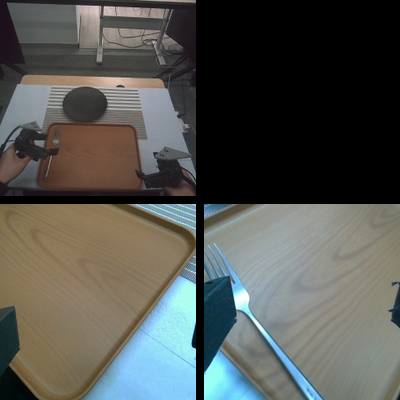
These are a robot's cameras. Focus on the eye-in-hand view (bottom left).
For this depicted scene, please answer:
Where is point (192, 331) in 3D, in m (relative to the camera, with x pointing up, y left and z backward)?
(-0.031, -0.097, -0.189)

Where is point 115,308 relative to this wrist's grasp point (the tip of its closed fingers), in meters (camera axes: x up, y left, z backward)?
(0.000, -0.016, -0.087)

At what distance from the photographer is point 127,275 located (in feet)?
0.72

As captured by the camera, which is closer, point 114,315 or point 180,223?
point 114,315

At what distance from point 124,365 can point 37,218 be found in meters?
0.26

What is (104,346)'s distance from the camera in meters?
0.18

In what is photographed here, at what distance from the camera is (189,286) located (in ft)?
0.70

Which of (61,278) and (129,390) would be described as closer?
(129,390)

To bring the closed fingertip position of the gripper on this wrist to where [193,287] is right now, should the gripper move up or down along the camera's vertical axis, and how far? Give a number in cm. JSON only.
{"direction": "up", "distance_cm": 2.3}

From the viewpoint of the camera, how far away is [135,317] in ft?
0.64

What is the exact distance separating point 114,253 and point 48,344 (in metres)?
0.14

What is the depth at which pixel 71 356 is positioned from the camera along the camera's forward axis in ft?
0.57

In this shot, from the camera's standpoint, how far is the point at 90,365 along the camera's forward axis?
0.560ft

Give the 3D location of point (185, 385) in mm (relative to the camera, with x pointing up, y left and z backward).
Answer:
(-76, -80, -165)

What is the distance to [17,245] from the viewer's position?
0.25 m

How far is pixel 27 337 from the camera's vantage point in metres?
0.19

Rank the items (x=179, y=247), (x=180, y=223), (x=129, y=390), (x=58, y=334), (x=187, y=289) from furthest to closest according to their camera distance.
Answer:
1. (x=180, y=223)
2. (x=179, y=247)
3. (x=187, y=289)
4. (x=58, y=334)
5. (x=129, y=390)

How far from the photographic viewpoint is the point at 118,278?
21.9cm

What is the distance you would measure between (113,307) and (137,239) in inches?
4.35

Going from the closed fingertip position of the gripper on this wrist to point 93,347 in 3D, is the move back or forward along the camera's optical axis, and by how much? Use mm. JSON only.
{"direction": "forward", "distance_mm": 66}

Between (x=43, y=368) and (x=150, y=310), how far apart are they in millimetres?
123

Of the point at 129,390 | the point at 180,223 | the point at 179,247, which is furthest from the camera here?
the point at 180,223

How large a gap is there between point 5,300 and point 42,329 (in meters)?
0.06

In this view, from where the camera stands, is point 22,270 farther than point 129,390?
Yes

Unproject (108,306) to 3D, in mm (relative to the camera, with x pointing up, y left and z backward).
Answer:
(-5, -12, -201)

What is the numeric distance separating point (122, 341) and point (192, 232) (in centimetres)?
17.3

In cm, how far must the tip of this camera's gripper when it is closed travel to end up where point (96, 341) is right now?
7.7
